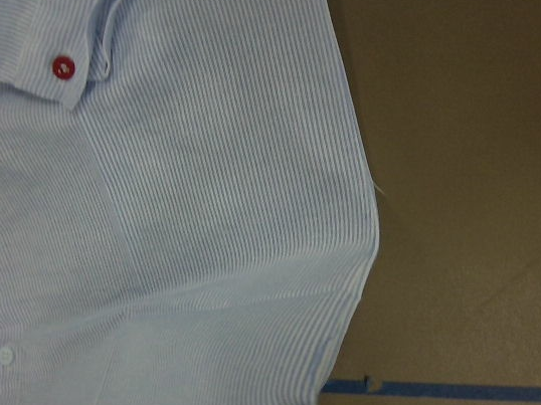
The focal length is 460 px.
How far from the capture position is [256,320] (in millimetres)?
224

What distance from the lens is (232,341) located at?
0.22 metres

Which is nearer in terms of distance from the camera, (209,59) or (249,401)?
(249,401)

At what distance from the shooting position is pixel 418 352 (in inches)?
10.77

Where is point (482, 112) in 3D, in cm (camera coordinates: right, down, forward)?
(10.5, -4.5, 22.8)

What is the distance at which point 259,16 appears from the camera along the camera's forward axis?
23.2cm

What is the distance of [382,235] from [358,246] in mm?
19

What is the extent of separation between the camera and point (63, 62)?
0.24 metres

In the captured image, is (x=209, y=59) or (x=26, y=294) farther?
(x=26, y=294)

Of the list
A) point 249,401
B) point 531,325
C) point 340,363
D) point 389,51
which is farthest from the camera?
point 340,363

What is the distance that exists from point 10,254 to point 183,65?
168 mm

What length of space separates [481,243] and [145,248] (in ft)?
0.62

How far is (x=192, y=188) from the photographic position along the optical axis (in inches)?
10.32

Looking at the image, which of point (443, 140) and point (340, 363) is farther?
point (340, 363)

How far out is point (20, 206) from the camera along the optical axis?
29.0cm

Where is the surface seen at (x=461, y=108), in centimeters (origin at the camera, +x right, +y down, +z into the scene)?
(9.5, -4.7, 23.0)

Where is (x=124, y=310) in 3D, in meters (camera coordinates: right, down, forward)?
(-0.088, 0.065, 0.283)

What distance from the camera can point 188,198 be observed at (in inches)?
10.39

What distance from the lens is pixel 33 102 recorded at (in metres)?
0.26

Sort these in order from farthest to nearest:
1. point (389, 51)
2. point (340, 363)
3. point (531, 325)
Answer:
point (340, 363), point (531, 325), point (389, 51)

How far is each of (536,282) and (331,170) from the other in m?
0.12

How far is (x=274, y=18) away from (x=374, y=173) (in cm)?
9.5

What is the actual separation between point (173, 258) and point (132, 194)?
44mm
